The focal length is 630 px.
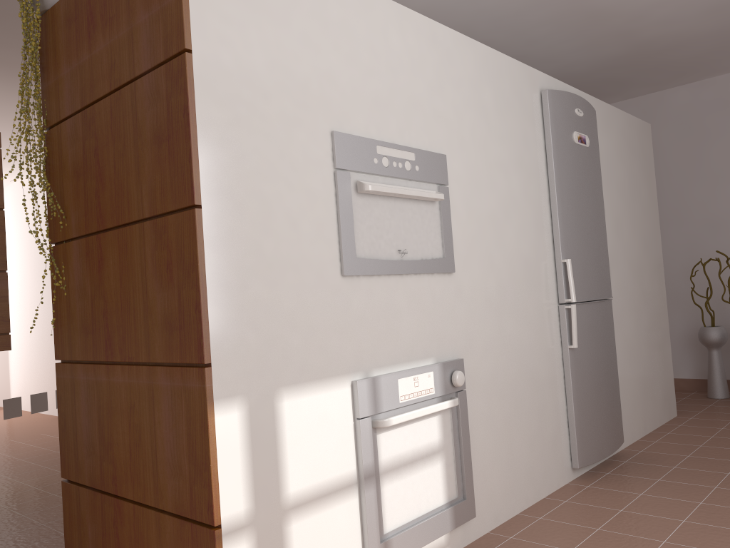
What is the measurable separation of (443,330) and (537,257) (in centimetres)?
84

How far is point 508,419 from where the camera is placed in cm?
264

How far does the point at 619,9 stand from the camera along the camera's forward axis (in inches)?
144

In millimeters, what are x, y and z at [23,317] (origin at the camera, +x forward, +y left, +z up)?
(6853, 3705, -475)

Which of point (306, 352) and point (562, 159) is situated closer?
point (306, 352)

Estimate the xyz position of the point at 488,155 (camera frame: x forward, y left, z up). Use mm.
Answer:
(2692, -527, 505)

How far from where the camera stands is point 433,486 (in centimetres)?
220

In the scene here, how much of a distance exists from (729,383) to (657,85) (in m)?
2.45

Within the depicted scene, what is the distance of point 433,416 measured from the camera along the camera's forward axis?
2.24m

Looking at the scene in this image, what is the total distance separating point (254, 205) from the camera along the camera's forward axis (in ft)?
5.68

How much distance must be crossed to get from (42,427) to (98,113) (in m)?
4.71

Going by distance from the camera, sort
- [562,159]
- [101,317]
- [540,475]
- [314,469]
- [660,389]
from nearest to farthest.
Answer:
[314,469] < [101,317] < [540,475] < [562,159] < [660,389]

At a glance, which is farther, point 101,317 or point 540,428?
point 540,428

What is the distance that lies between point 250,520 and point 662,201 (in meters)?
4.77

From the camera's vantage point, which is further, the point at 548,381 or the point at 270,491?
the point at 548,381

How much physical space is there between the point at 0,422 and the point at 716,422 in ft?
20.4

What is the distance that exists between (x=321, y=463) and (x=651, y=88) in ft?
15.4

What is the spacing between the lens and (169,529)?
170 centimetres

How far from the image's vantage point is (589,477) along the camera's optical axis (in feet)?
10.0

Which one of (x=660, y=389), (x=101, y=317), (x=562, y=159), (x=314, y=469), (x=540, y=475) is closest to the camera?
(x=314, y=469)

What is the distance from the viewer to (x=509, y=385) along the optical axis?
2.66 m

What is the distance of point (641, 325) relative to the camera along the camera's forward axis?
3.91m

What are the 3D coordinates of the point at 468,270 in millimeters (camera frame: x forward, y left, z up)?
(2500, -407, 13)
